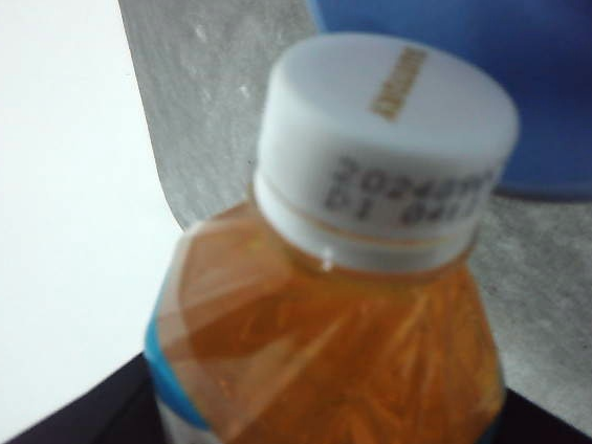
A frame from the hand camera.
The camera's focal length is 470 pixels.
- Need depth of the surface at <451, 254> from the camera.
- 24.4 centimeters from the camera.
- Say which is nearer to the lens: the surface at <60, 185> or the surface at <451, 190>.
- The surface at <451, 190> is nearer.
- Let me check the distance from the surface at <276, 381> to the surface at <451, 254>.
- Best guess: 17.8 centimeters.
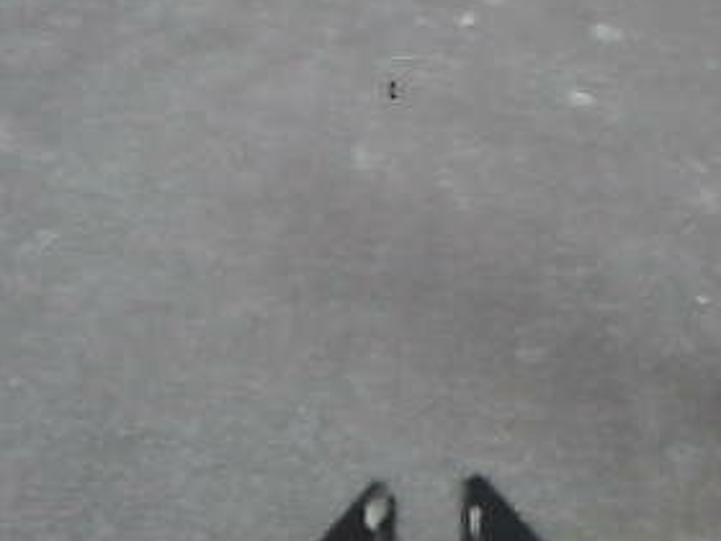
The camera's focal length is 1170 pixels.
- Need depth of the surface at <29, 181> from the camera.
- 38.9 centimeters from the camera.
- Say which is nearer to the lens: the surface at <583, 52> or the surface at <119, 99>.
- The surface at <119, 99> is nearer.
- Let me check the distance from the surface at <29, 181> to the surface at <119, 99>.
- Best guess: 6.3 centimeters.
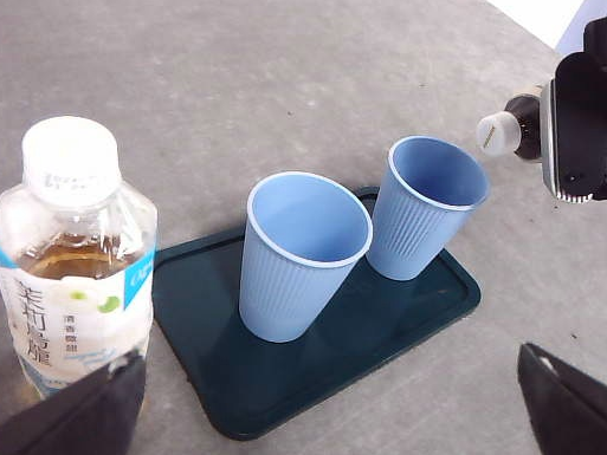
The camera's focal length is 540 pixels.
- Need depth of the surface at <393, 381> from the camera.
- 40.6 centimeters from the camera.
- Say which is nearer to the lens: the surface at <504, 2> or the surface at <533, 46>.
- The surface at <533, 46> is nearer.
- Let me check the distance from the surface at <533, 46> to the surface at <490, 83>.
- Best guess: 21.2 centimeters.
